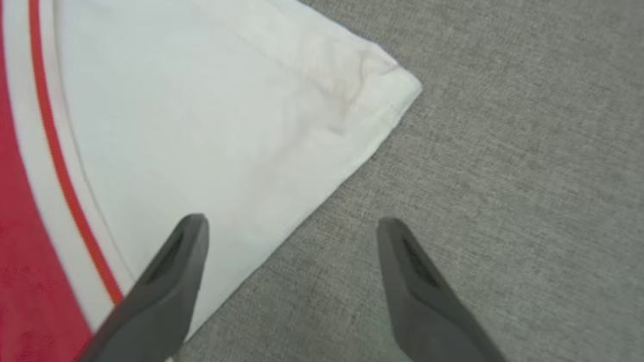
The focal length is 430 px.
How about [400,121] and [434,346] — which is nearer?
[434,346]

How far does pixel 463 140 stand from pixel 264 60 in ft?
0.239

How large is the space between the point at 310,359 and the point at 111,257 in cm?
7.0

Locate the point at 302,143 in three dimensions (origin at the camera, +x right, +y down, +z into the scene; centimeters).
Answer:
(-0.6, -1.2, 14.1)

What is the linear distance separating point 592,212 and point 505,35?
6.6cm

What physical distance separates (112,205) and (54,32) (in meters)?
0.066

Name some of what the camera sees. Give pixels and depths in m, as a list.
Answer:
- white sleeve (207,94): 0.145 m
- cushion (587,138): 0.148 m

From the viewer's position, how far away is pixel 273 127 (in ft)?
0.469

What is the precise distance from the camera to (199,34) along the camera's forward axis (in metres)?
0.149

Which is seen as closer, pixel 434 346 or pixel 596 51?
pixel 434 346

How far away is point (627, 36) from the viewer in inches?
6.21

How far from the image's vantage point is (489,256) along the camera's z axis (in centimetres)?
13.9

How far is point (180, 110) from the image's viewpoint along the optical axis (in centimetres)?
14.3

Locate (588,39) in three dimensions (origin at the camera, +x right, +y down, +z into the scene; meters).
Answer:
(0.092, -0.049, 0.157)

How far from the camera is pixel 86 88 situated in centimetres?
13.7

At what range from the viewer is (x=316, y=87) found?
0.144m

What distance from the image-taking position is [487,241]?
140 mm

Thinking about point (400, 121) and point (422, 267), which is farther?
point (400, 121)
